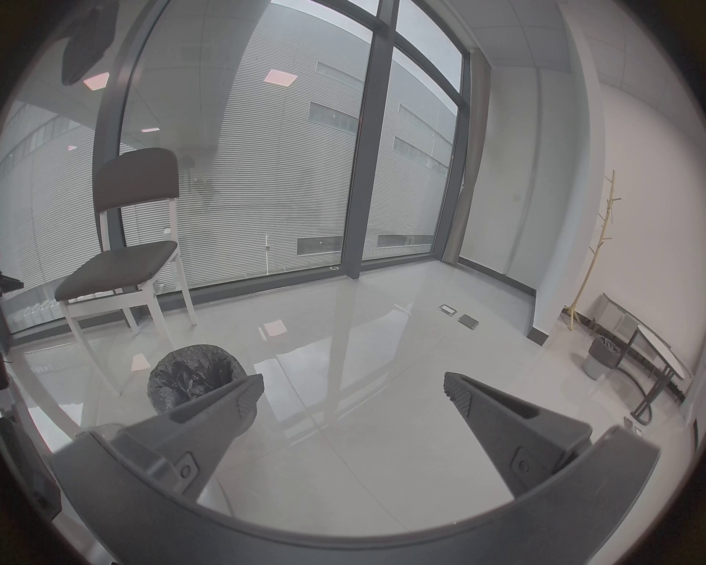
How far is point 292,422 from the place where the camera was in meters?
0.476

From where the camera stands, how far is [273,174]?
37.31 inches

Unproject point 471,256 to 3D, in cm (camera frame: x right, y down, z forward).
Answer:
(151.3, -36.1, 217.9)

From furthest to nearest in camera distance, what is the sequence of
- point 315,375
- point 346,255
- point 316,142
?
point 346,255, point 316,142, point 315,375

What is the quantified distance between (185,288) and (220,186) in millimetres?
547

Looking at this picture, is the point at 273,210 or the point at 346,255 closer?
the point at 273,210

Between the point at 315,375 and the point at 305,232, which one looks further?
the point at 305,232

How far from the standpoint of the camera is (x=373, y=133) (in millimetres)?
1053

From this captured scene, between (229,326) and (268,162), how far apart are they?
0.896m

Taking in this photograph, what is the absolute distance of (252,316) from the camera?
0.889 metres

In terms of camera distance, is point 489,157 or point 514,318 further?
point 489,157

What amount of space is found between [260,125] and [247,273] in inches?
33.95

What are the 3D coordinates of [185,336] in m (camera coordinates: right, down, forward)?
(-0.762, 0.235, 0.674)

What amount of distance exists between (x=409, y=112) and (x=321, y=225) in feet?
4.174

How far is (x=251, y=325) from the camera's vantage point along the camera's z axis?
826 mm

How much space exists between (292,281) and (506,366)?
52.48 inches

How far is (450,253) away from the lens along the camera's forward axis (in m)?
2.205

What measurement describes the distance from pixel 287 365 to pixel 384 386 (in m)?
0.368

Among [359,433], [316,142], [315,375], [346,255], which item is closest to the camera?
[359,433]

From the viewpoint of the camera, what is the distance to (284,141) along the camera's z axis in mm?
898

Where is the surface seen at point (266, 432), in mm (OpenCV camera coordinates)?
(-249, 424, 435)

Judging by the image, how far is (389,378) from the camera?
67.0 cm

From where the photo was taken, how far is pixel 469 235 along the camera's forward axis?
2.129 m
